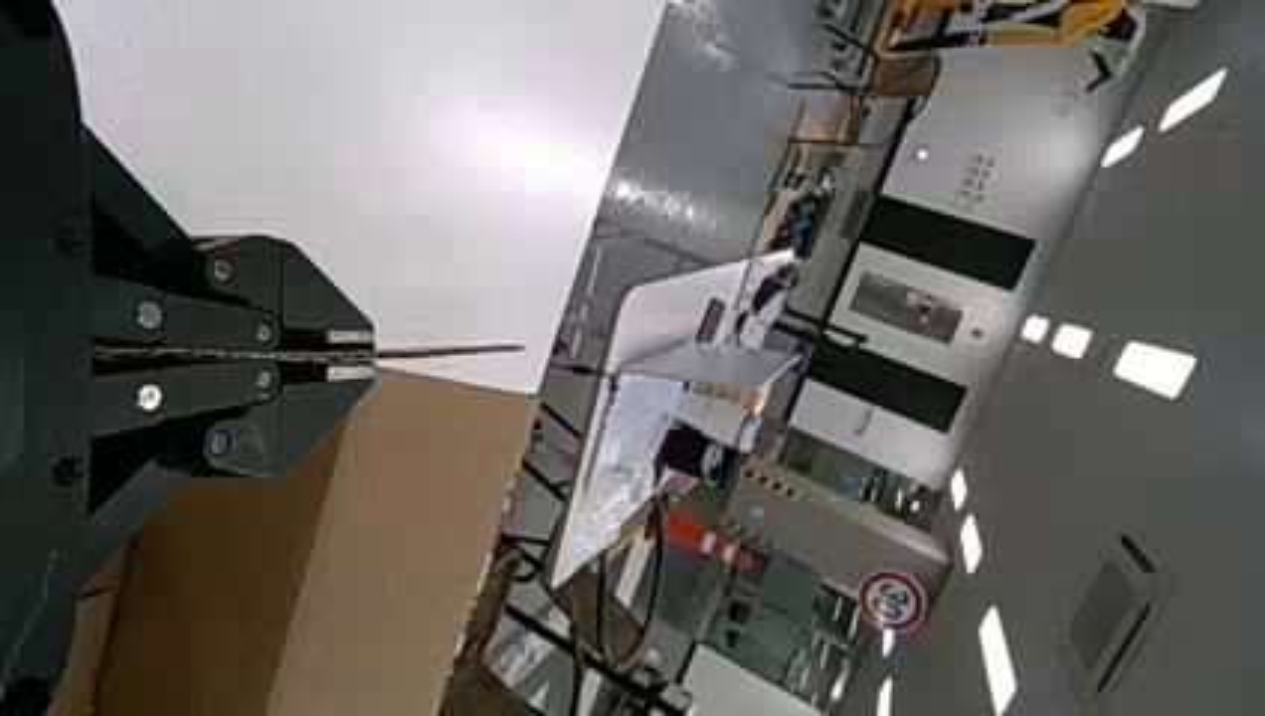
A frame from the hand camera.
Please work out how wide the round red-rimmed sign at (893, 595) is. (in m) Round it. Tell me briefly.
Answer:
Around 0.4 m, I'd say.
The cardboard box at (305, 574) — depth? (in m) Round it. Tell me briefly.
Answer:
Roughly 0.2 m.
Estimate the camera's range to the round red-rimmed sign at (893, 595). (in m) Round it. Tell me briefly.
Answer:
About 4.5 m.
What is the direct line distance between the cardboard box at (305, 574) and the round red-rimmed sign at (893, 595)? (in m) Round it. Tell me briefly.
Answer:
Just about 4.9 m.
